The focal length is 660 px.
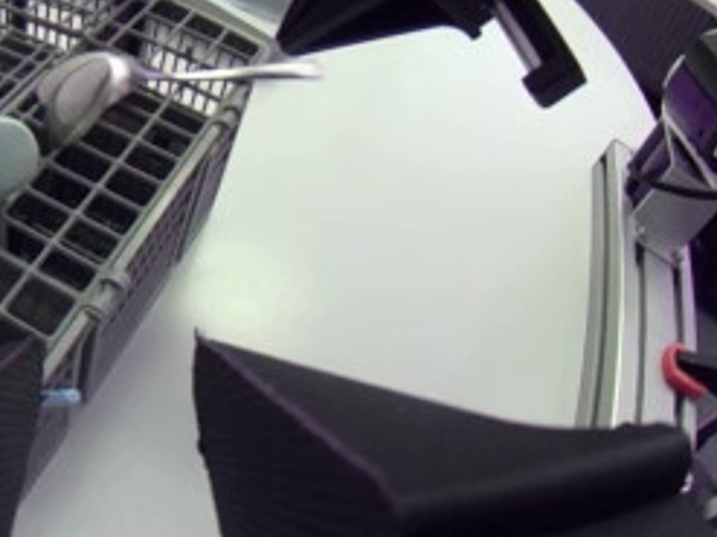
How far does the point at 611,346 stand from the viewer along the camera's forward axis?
40.6 centimetres

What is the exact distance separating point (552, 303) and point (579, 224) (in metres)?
0.093

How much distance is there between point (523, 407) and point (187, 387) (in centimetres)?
20.4

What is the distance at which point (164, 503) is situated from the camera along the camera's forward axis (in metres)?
0.277

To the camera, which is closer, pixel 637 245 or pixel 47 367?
pixel 47 367

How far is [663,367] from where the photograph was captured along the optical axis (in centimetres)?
40.0

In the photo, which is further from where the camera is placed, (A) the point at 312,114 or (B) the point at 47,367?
(A) the point at 312,114

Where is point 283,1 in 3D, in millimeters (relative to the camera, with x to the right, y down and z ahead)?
(-54, -217, 509)

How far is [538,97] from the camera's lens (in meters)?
0.214

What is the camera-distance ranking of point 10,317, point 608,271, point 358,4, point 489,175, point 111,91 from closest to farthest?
point 10,317
point 111,91
point 358,4
point 608,271
point 489,175

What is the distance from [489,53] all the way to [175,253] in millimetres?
426

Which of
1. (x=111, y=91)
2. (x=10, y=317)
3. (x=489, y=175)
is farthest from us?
(x=489, y=175)

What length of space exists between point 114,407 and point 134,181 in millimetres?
125

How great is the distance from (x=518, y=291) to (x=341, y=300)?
13.4 centimetres

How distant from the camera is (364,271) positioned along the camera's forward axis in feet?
1.310

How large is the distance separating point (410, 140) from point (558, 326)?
0.571 ft

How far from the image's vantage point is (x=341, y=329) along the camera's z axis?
36.9cm

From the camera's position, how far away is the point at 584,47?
0.725m

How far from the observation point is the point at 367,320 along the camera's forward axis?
380 mm

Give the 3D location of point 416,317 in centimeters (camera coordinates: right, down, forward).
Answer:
(3.6, 2.9, 39.6)

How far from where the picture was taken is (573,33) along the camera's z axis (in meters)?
0.737

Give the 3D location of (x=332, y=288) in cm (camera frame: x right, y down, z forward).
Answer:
(-1.5, 1.2, 38.3)

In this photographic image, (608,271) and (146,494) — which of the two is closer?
(146,494)
